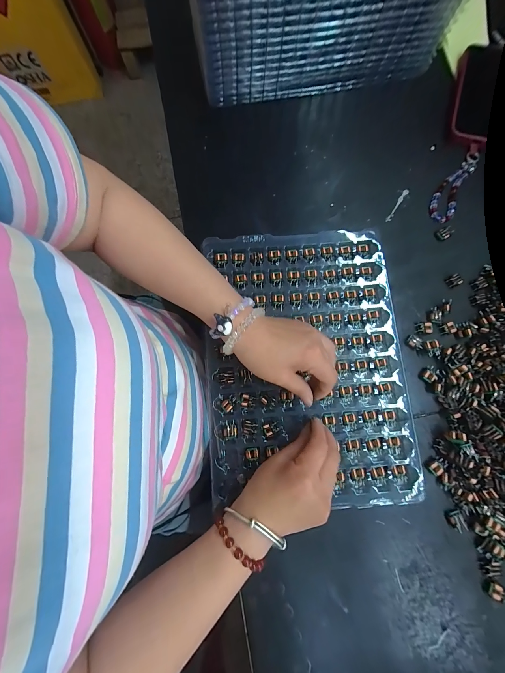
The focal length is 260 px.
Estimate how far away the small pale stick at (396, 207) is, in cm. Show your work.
Edge pixels: (408, 189), (385, 222)
Actual size ≈ 5.7 cm
Apparent size = √((408 - 385)² + (222 - 189)²) = 40 px
Depth = focal length · actual size / apparent size = 260 · 5.7 / 40 = 37.0 cm
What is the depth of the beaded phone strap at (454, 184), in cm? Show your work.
Edge pixels: (473, 145), (435, 222)
Actual size ≈ 12.3 cm
Apparent size = √((473 - 435)² + (222 - 145)²) = 86 px
Depth = focal length · actual size / apparent size = 260 · 12.3 / 86 = 37.2 cm
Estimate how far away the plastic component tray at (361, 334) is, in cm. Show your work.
Edge pixels: (337, 231), (337, 510)
Actual size ≈ 34.3 cm
Apparent size = 510 - 231 = 279 px
Depth = focal length · actual size / apparent size = 260 · 34.3 / 279 = 32.0 cm
